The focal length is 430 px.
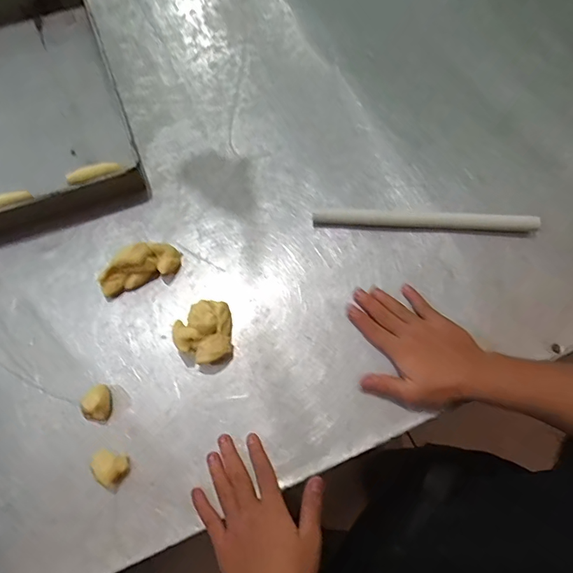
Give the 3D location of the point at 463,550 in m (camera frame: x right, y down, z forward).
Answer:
(0.153, 0.228, 0.375)

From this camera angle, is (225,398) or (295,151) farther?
(295,151)

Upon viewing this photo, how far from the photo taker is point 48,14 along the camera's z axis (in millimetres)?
663

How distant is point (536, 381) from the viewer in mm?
413

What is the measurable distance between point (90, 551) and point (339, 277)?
0.40 meters

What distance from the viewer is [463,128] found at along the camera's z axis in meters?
0.62

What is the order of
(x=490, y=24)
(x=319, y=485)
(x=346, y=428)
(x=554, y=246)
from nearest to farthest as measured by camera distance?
1. (x=319, y=485)
2. (x=346, y=428)
3. (x=554, y=246)
4. (x=490, y=24)

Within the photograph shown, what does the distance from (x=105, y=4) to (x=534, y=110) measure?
66.9cm

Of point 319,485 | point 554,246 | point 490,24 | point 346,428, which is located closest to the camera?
point 319,485

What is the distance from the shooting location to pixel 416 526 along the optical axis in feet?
1.29

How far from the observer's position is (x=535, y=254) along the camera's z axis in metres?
0.56

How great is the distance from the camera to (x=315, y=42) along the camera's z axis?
2.194ft

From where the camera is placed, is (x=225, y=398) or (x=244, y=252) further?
(x=244, y=252)

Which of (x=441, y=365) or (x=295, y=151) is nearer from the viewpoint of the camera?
(x=441, y=365)

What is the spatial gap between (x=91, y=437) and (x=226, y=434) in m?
0.15

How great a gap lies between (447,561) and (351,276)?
308 millimetres

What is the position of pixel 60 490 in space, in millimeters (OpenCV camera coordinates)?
(-239, 215, 457)

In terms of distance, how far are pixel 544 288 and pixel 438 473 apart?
287 mm

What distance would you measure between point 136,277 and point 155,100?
27.7cm

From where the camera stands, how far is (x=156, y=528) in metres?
0.45

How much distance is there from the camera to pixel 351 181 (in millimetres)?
590

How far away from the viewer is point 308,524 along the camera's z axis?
0.41 m

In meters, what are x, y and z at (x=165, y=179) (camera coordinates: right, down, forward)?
(-0.164, -0.145, 0.588)
